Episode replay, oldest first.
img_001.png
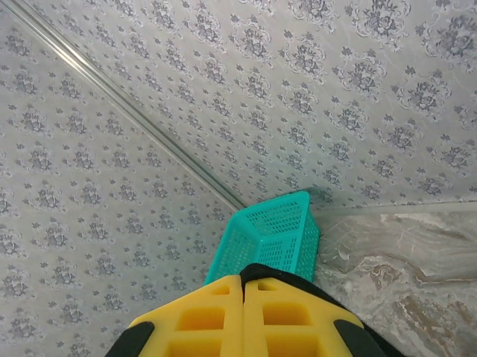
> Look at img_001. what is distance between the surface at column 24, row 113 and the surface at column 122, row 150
216 mm
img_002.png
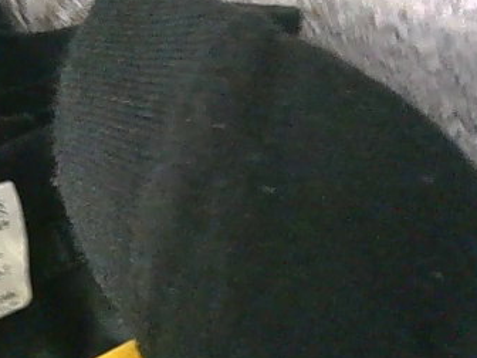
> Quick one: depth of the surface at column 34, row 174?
119 mm
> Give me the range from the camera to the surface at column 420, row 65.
85 mm
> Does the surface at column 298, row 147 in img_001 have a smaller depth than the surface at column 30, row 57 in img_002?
no
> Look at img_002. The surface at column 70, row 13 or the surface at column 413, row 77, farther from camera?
the surface at column 70, row 13
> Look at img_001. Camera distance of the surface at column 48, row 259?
622 mm
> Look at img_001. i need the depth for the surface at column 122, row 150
750 mm
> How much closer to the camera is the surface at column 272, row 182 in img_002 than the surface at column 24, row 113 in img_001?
570 mm
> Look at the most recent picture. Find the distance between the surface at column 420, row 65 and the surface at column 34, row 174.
81 mm
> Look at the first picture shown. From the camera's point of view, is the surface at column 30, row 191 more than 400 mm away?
yes
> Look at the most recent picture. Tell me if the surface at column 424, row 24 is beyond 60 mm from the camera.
yes
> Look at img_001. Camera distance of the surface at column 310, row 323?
66 mm
